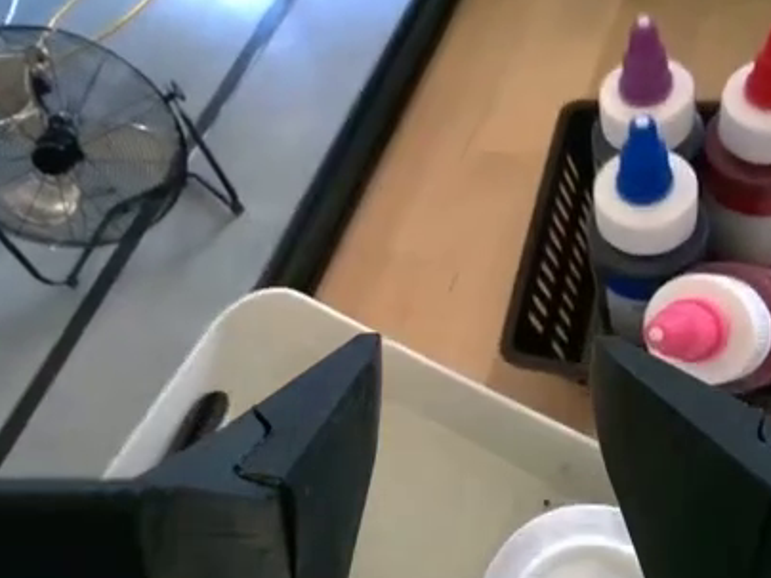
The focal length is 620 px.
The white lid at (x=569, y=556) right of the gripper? Yes.
